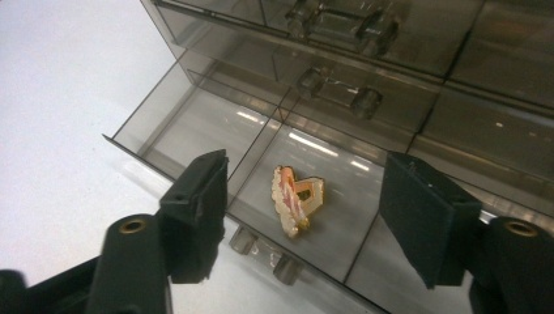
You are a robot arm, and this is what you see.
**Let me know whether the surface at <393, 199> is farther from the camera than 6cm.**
Yes.

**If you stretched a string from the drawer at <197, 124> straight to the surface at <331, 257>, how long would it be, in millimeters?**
118mm.

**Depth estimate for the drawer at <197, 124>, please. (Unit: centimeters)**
19.0cm.

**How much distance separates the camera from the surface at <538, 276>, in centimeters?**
5.0cm.

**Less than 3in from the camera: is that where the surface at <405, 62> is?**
No.

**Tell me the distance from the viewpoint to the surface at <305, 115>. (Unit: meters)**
0.156m.

